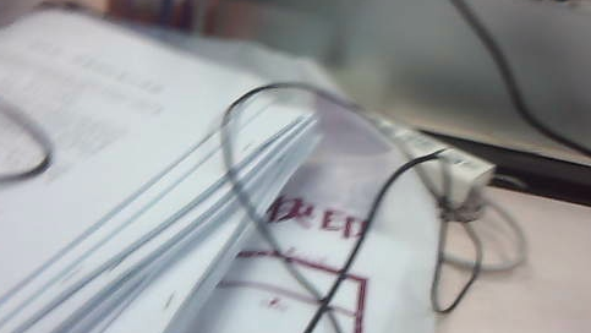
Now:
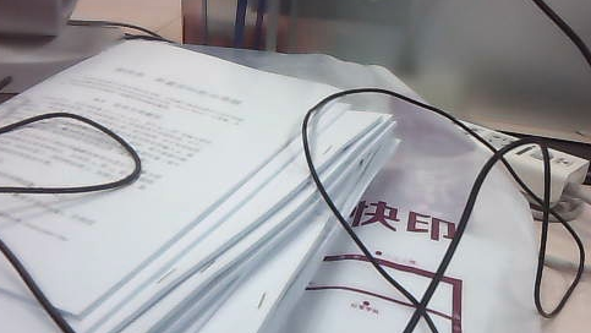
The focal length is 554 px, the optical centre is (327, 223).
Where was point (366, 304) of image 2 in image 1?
[274, 301]
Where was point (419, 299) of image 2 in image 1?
[324, 296]
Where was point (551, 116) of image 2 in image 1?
[467, 117]
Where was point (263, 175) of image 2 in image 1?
[179, 172]
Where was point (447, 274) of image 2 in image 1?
[353, 273]
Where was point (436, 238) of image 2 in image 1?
[347, 236]
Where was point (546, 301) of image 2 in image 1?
[442, 299]
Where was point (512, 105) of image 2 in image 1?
[432, 104]
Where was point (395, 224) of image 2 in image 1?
[309, 222]
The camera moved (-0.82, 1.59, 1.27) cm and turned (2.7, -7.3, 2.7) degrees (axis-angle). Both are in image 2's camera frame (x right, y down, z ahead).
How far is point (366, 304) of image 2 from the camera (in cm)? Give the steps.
In image 1: (274, 301)
Lens distortion: small
Corrected for the turn = (274, 301) rotated by (-2.7, 7.3, -2.7) degrees = (349, 328)
Parallax in y = 328 - 304 = 24 px
Pixels from centre = 328 - 223 = 105 px
Depth = (focal length · move down - pixels from centre · move ahead) / parallax = (554 · 1.59 - 105 · 1.27) / 24 = (880.86 - 133.35) / 24 = 747.51 / 24 = 31.1 cm
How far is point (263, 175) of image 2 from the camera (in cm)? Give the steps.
In image 1: (179, 172)
Lens distortion: small
Corrected for the turn = (179, 172) rotated by (-2.7, 7.3, -2.7) degrees = (251, 204)
Parallax in y = 204 - 175 = 29 px
Pixels from centre = 204 - 223 = -19 px
Depth = (focal length · move down - pixels from centre · move ahead) / parallax = (554 · 1.59 - (-19) · 1.27) / 29 = (880.86 - (-24.13)) / 29 = 904.99 / 29 = 31.2 cm
